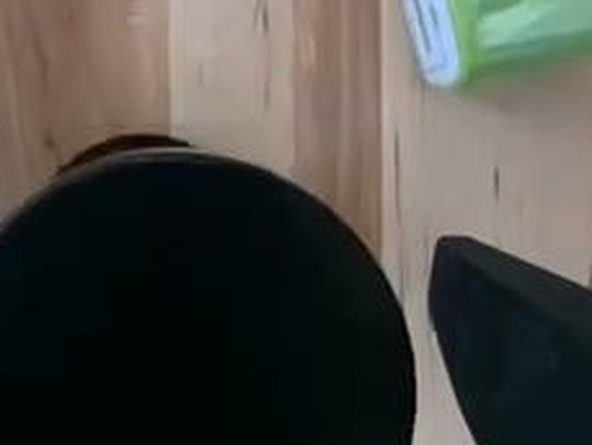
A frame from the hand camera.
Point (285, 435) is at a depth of 8.4 centimetres.
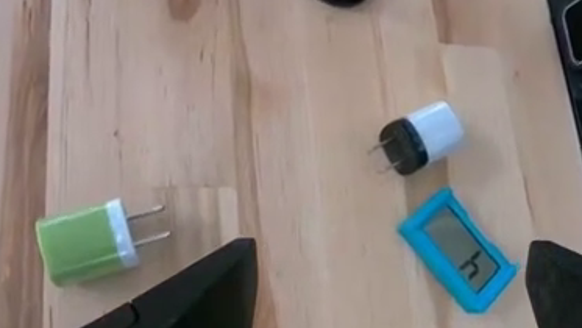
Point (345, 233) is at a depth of 27.0 centimetres.
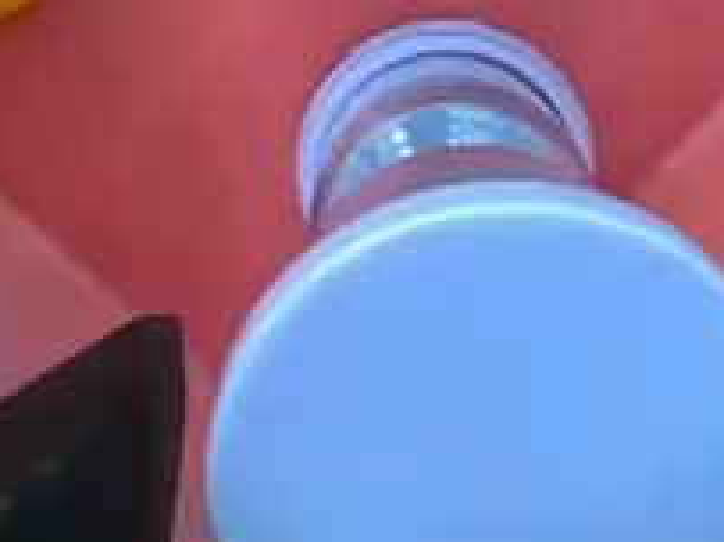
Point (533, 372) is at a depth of 7.9 centimetres.
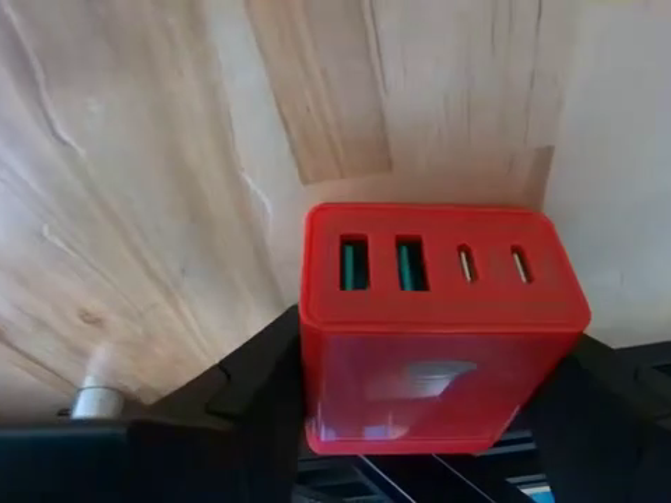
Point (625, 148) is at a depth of 7.0 centimetres.
